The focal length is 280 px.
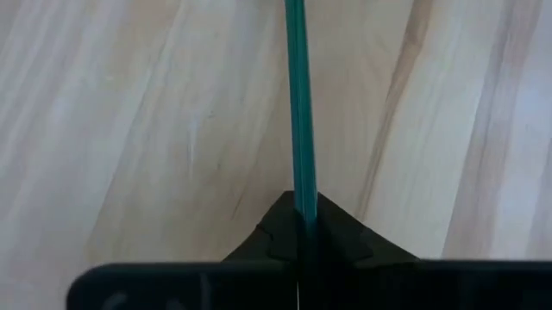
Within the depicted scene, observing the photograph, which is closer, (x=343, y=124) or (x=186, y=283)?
(x=186, y=283)

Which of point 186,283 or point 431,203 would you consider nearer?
point 186,283

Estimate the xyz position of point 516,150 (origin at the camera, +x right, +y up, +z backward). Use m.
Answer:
(0.122, 0.004, -0.141)

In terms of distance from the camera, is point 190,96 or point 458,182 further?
point 458,182

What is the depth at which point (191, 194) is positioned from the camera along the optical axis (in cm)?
10.5

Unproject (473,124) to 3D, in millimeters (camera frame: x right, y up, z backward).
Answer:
(96, 16, -136)

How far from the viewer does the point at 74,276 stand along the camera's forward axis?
0.10m

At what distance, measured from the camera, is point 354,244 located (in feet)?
0.21

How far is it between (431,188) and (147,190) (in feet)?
0.40

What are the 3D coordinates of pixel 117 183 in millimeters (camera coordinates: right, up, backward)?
(-57, -9, -99)

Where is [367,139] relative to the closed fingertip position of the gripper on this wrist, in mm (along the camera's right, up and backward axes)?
(29, 27, -13)

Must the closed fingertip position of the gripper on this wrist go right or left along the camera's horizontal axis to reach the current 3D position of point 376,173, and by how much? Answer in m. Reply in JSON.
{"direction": "right", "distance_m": 0.033}

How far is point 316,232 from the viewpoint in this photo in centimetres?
8.5

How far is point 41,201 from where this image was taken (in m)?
0.09

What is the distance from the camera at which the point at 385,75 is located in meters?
0.13

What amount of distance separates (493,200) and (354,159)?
0.257ft

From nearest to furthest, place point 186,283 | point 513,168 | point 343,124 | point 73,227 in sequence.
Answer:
point 186,283 < point 73,227 < point 343,124 < point 513,168

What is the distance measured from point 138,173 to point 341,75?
3.57 inches

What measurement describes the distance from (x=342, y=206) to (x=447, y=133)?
6.4cm

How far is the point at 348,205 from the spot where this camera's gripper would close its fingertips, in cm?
2.2

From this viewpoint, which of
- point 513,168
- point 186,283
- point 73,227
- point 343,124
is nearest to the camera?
point 186,283

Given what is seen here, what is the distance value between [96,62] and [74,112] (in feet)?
0.06

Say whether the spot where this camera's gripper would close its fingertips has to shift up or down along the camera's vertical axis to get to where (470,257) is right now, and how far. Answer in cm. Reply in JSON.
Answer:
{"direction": "down", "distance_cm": 2.9}

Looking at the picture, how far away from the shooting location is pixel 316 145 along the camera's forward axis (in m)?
0.12

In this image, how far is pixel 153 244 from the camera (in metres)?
0.10

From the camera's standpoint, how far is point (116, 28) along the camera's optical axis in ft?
0.33
